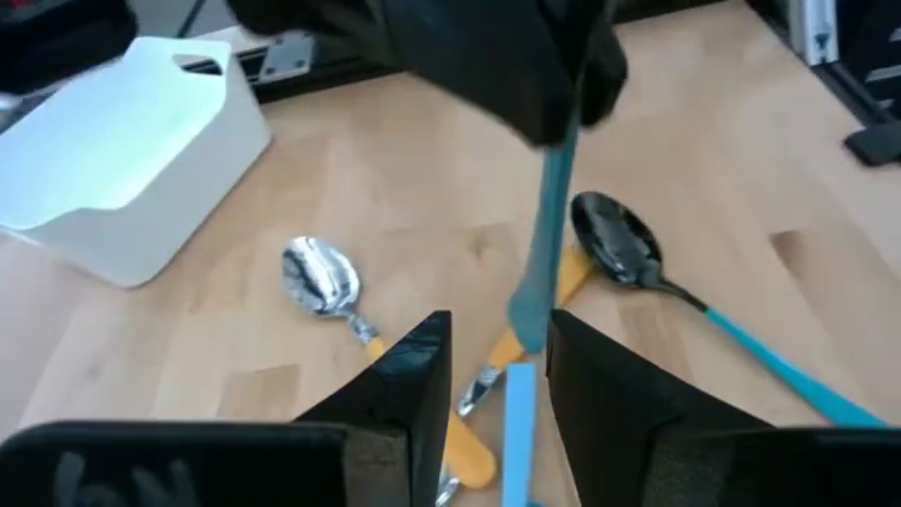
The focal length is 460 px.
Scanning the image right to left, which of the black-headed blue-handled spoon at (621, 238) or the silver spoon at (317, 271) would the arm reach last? the silver spoon
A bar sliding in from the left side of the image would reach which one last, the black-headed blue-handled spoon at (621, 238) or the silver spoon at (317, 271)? the black-headed blue-handled spoon
